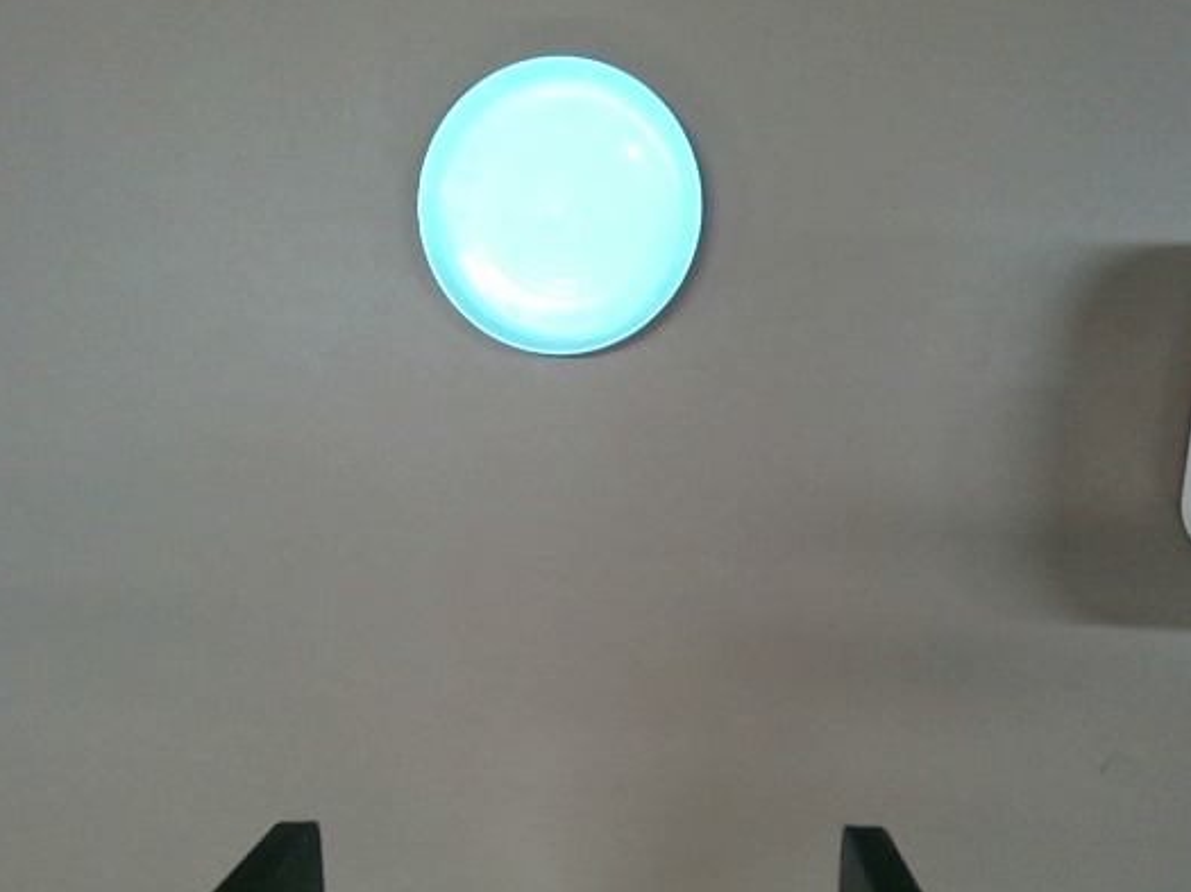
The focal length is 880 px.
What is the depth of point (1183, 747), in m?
0.631
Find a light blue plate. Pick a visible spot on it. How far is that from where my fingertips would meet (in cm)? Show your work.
Where the fingertips would meet: pixel (580, 875), depth: about 16.4 cm
Light blue plate: pixel (561, 198), depth: about 57.6 cm
Forward = object depth - fingertip depth = 57.6 - 16.4 = 41.2 cm
Right of the fingertips: about -3.8 cm
Down from the fingertips: about -28.8 cm
Total distance = sqrt(forward^2 + right^2 + down^2) = sqrt(41.2^2 + (-3.8)^2 + (-28.8)^2) = 50.4 cm
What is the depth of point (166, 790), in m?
0.672
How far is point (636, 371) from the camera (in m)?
0.601
